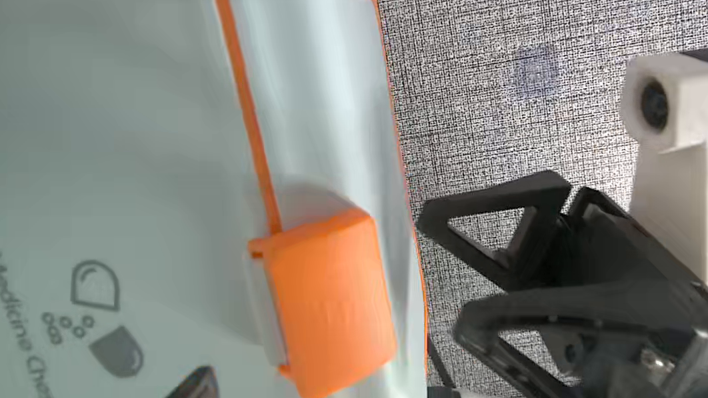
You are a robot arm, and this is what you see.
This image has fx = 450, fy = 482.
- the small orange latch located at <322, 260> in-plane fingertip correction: 2.3 cm left / 0.4 cm up
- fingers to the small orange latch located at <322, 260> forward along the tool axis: 3.2 cm
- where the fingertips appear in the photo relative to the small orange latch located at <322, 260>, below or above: below
